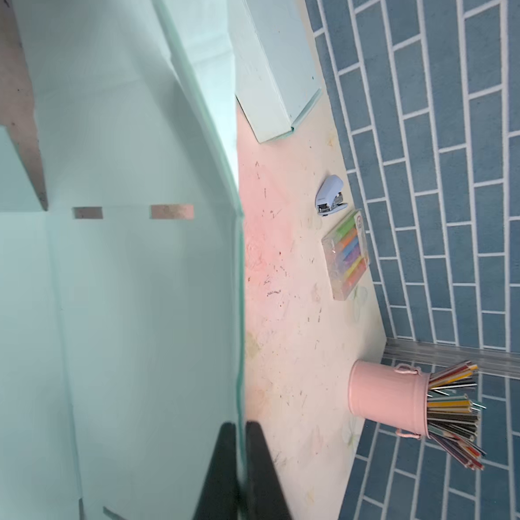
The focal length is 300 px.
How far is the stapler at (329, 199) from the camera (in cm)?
43.3
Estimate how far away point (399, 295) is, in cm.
67.3
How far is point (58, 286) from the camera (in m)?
0.156
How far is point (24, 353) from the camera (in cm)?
15.1
